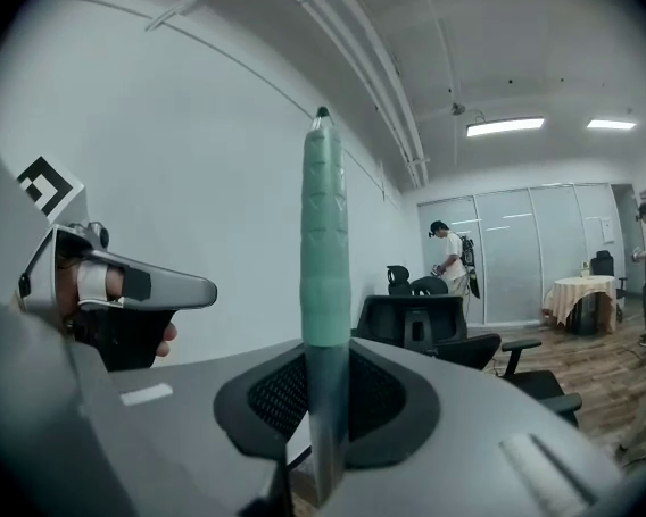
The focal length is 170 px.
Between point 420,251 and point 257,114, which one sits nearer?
point 257,114

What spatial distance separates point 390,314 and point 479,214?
3.054 metres

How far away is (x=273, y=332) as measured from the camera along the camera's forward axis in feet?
2.180

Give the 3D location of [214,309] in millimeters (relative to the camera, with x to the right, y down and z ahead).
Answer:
(-351, 164, 499)

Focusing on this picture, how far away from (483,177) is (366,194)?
2416mm

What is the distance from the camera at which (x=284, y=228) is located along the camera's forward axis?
766 millimetres

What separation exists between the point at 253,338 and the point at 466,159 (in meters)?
3.751

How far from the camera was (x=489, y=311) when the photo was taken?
2.031 meters

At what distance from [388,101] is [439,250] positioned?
235.9 centimetres

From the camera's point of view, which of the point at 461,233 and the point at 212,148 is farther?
the point at 461,233

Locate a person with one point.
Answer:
[452, 253]

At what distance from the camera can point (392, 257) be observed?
6.742 feet

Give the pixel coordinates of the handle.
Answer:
[324, 241]

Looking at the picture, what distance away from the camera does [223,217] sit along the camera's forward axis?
548 mm

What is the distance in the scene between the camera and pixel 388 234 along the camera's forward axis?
2001 mm

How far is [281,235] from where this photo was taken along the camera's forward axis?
29.45 inches

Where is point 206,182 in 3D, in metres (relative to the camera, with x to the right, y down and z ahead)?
(-0.396, -0.254, 0.498)

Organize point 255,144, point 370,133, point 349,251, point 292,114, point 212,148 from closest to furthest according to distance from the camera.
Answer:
1. point 212,148
2. point 255,144
3. point 292,114
4. point 349,251
5. point 370,133

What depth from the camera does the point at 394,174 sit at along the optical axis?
2674mm
